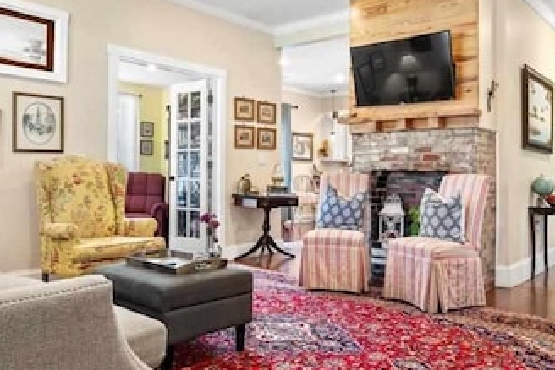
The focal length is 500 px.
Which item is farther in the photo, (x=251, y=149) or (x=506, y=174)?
(x=251, y=149)

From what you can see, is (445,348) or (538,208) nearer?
(445,348)

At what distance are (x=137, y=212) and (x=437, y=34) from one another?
4.04 meters

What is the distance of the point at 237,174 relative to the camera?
5992 millimetres

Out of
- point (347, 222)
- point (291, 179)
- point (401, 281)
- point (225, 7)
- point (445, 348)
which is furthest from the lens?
point (291, 179)

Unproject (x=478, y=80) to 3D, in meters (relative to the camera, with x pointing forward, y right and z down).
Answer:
(4.11, 1.68, -0.88)

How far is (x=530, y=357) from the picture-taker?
267 centimetres

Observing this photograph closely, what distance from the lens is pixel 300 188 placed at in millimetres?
10412

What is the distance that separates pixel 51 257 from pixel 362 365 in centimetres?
255

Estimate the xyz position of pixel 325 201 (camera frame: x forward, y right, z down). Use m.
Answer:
(4.53, 0.44, 0.14)

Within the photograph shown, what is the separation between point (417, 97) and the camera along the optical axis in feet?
14.4

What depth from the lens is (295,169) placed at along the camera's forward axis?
10365mm

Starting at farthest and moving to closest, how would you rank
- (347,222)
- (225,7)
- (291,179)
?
(291,179), (225,7), (347,222)

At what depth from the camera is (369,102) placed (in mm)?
4731

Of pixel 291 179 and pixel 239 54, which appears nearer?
pixel 239 54

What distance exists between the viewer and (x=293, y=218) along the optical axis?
952cm

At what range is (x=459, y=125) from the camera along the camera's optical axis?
13.8 ft

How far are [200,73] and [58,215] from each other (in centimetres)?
225

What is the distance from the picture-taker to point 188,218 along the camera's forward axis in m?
6.25

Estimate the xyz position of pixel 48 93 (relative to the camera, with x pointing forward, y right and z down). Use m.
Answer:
(4.31, -1.93, -0.78)

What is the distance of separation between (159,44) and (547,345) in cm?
425

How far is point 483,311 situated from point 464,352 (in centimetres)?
90

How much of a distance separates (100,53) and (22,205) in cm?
152
